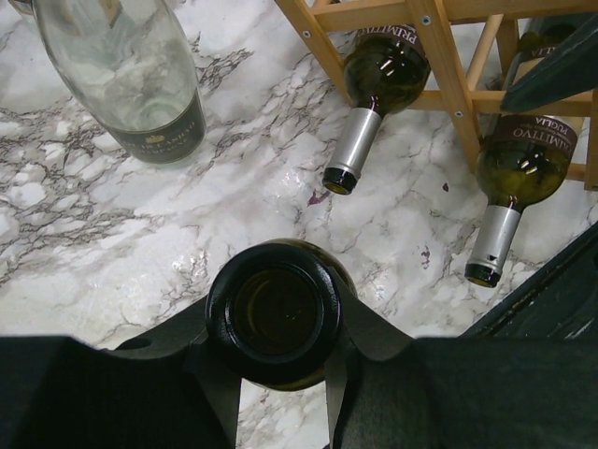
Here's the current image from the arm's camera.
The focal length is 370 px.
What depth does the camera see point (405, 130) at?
The camera is 409 millimeters from point (405, 130).
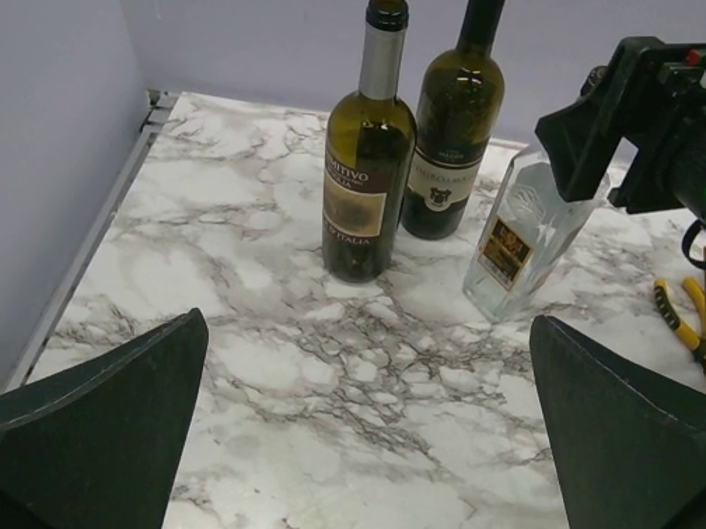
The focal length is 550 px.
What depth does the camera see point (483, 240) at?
The camera is 503 millimeters from point (483, 240).
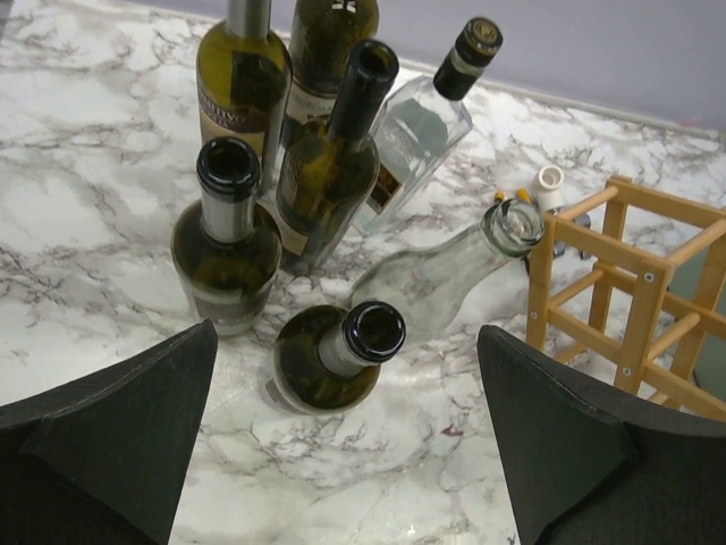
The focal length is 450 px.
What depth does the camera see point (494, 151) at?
The camera is 641 millimeters from point (494, 151).
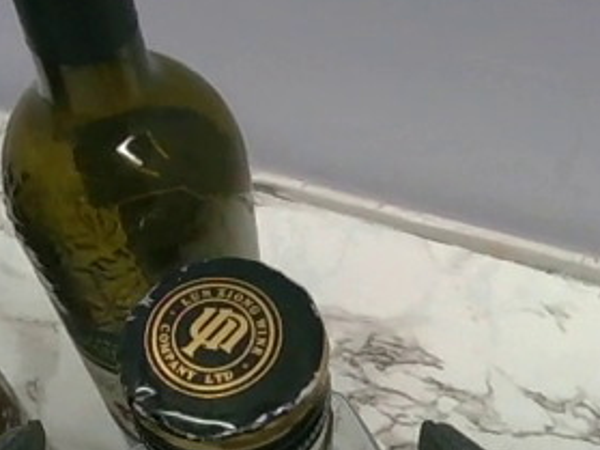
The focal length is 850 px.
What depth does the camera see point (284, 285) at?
The camera is 113 millimeters from point (284, 285).
